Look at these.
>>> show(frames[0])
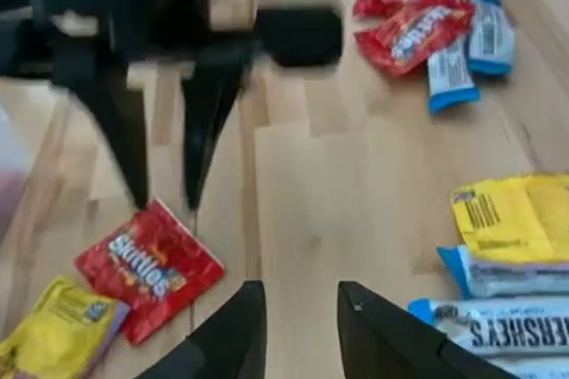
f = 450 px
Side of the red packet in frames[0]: left.
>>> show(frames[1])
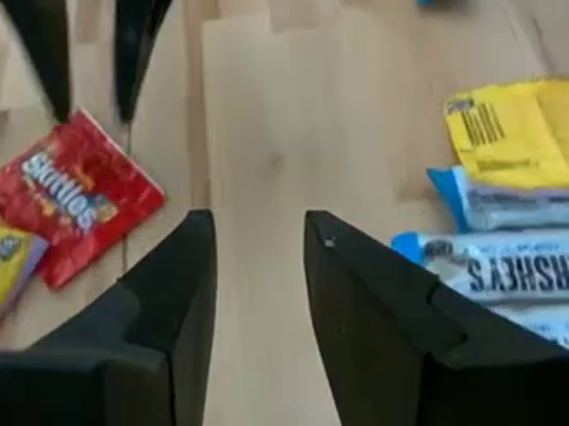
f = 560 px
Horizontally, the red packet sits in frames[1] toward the left.
